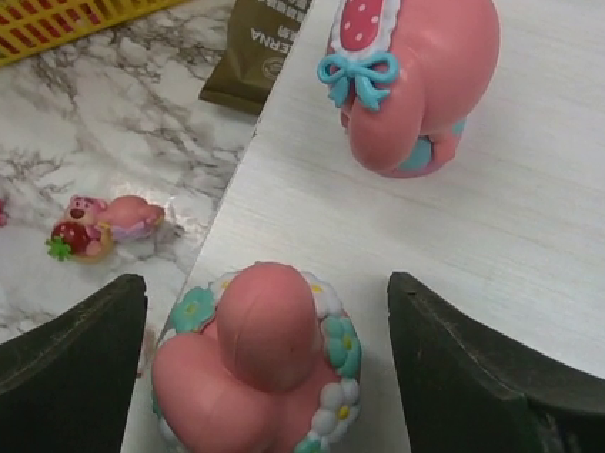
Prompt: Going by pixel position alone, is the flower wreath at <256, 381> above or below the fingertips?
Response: below

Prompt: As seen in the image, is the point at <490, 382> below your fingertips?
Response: yep

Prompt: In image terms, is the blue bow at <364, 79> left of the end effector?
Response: nope

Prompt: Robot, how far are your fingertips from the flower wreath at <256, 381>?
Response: 6.1 cm

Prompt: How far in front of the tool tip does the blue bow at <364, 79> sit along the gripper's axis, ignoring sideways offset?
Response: 1.4 cm

